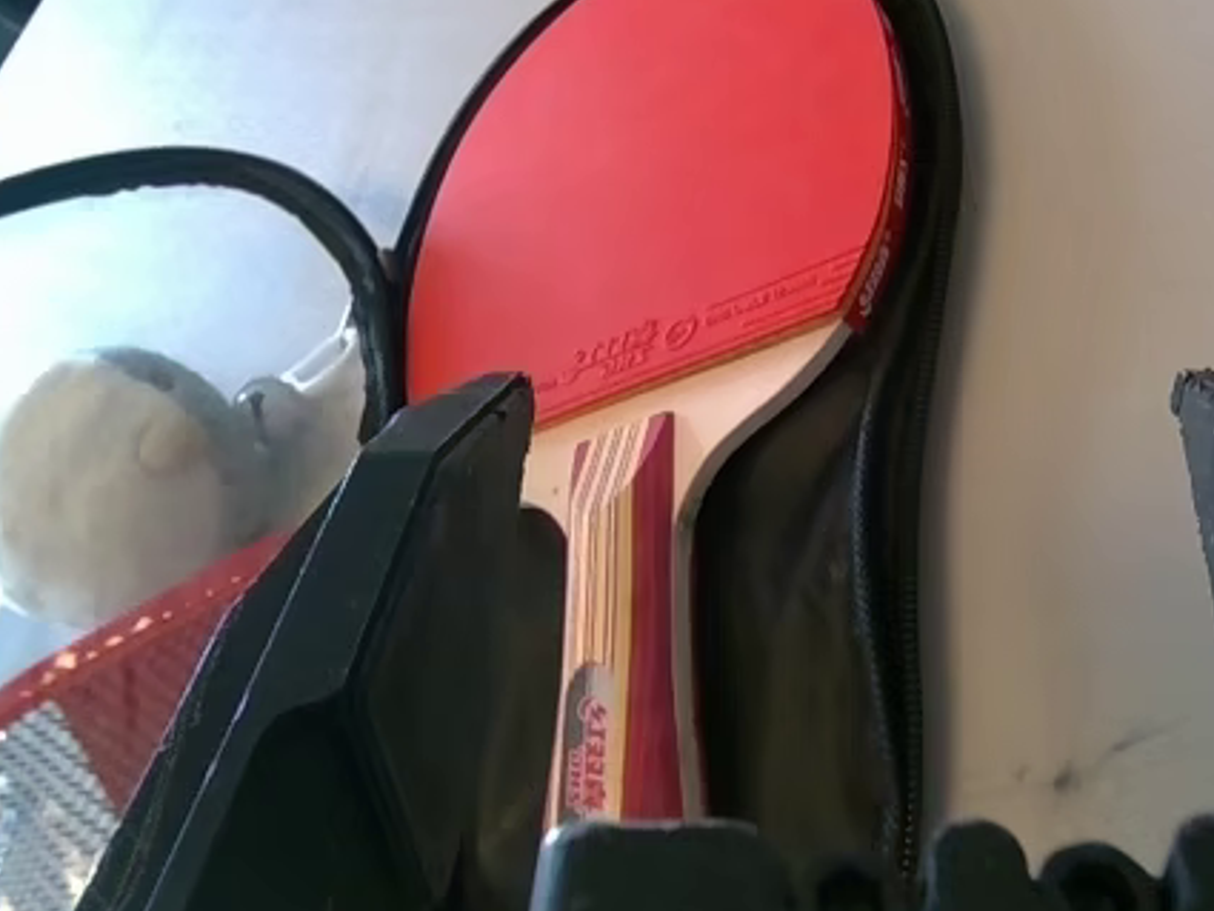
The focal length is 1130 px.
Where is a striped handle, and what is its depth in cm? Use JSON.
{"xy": [618, 718], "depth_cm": 19.2}
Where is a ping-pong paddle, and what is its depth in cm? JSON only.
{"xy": [661, 227], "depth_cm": 25.9}
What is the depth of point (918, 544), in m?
0.20
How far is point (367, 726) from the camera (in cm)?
7.7
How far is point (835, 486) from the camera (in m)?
0.20
